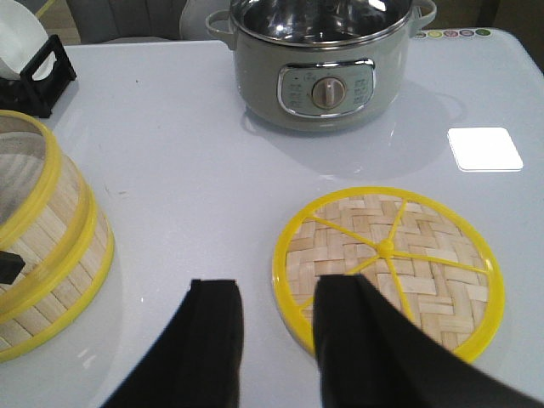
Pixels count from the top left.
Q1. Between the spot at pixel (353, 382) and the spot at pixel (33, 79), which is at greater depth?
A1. The spot at pixel (33, 79).

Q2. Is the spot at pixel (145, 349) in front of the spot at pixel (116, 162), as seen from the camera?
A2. Yes.

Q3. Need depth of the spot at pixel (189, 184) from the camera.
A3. 540 millimeters.

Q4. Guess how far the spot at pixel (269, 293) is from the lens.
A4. 429 millimeters.

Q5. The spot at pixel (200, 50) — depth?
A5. 773 millimeters.

